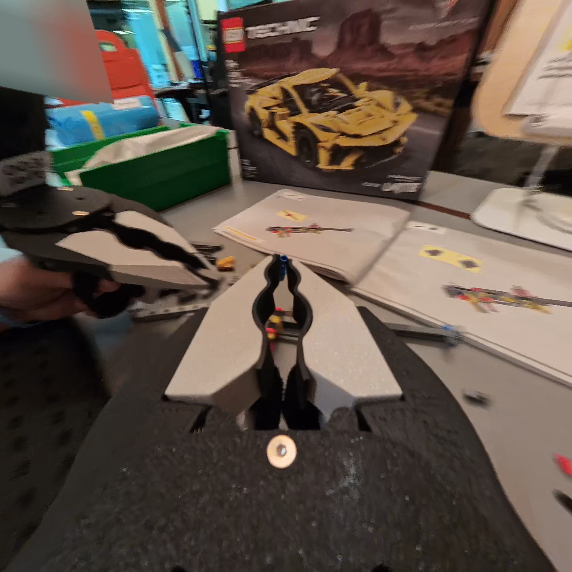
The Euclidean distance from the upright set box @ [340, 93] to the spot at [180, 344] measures 18 inches.
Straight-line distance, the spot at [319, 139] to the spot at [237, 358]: 19 inches.
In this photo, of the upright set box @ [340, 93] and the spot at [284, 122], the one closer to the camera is the upright set box @ [340, 93].
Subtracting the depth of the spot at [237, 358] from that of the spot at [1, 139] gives 3 inches.
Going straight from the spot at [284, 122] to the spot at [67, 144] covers 38 inches.
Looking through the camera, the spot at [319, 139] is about 17 inches away.
